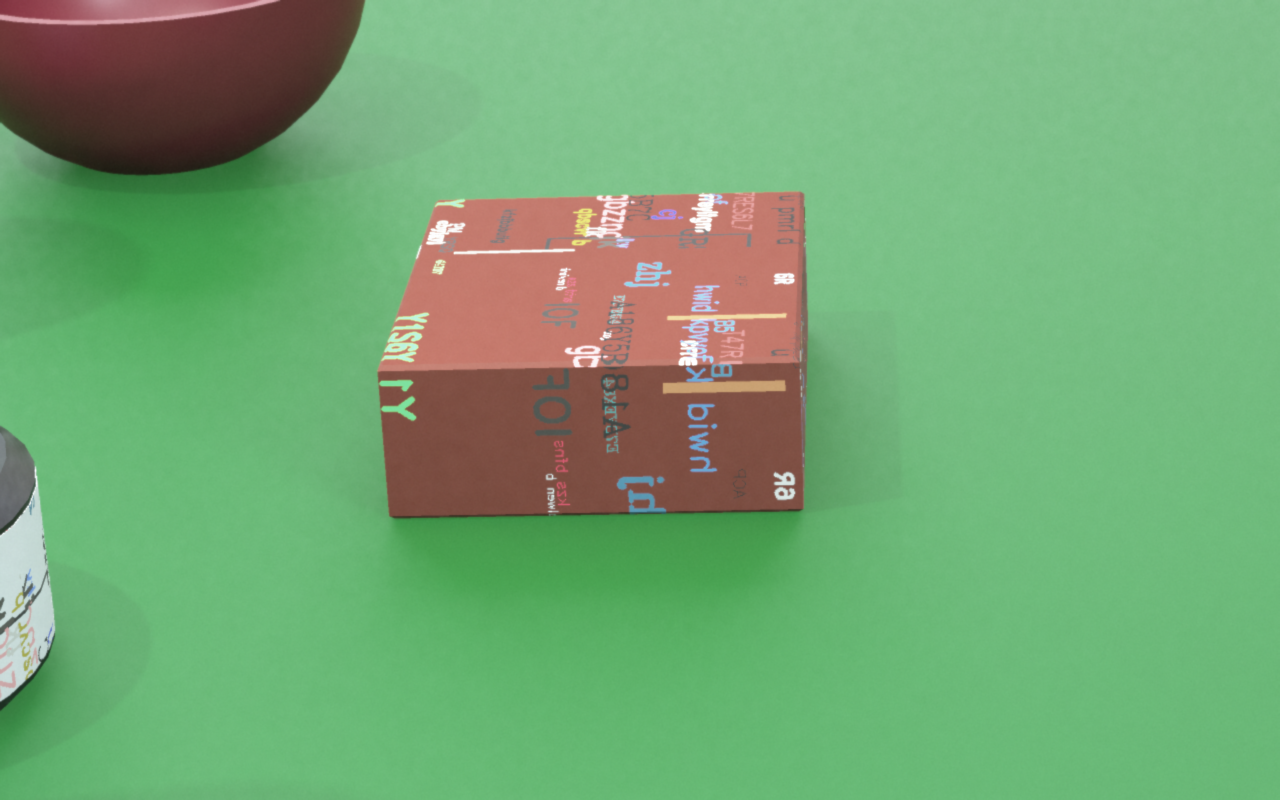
(1) what depth is the box @ <600, 358> at
A. 1.676 m
B. 0.552 m
C. 0.962 m
Solution: B
(2) what depth is the spot at <672, 38> at
A. 0.830 m
B. 0.384 m
C. 0.177 m
Solution: A
(3) what depth is the spot at <1225, 274> at
A. 0.068 m
B. 0.309 m
C. 0.657 m
D. 0.145 m
Solution: C
(4) what depth is the spot at <230, 297> at
A. 0.403 m
B. 0.670 m
Solution: B
(5) what depth is the spot at <769, 351> at
A. 0.552 m
B. 1.131 m
C. 2.318 m
Solution: A
(6) what depth is the spot at <129, 174> at
A. 0.516 m
B. 0.746 m
Solution: B
(7) At what distance from the camera does the spot at <617, 271> appear?
A. 5.112 m
B. 0.591 m
C. 2.490 m
D. 1.213 m
Solution: B
(8) How far back from the lens is the spot at <566, 476>?
A. 1.216 m
B. 0.559 m
C. 5.750 m
D. 2.644 m
Solution: B
